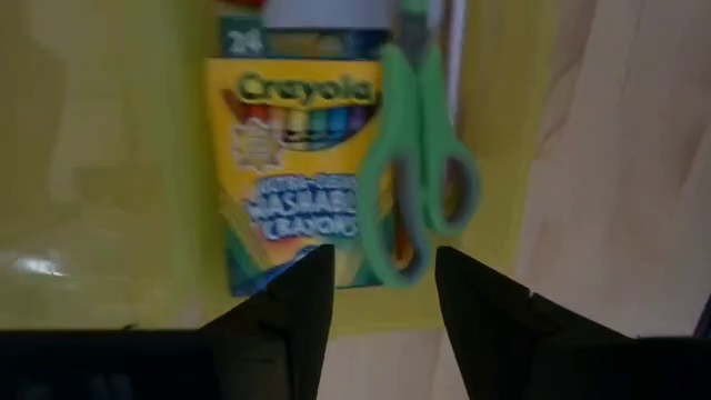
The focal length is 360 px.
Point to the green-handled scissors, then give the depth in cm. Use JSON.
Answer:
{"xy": [417, 190], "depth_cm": 15.6}

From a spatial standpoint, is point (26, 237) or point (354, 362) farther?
point (354, 362)

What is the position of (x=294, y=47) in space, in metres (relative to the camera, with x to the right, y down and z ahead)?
(-0.027, -0.066, 0.151)

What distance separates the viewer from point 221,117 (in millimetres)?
131

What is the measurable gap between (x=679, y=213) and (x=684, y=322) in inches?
3.54

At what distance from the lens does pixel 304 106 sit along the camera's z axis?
137 mm

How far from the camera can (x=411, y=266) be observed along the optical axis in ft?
0.54

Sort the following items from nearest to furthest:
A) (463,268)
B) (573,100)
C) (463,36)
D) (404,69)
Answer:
(463,268)
(404,69)
(463,36)
(573,100)

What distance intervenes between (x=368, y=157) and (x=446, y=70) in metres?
0.06

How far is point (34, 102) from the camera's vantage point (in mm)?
142

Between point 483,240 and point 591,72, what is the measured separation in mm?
105

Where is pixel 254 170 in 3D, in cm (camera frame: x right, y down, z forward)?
(-4.0, -1.3, 14.1)

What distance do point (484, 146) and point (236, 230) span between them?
129 mm

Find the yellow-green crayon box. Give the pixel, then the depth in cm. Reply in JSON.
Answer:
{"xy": [296, 167], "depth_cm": 14.4}

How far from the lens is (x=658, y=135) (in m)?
0.21

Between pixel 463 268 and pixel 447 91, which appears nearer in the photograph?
pixel 463 268

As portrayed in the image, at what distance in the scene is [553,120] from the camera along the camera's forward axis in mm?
190

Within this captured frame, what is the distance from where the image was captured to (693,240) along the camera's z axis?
234mm

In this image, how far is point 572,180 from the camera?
203 millimetres
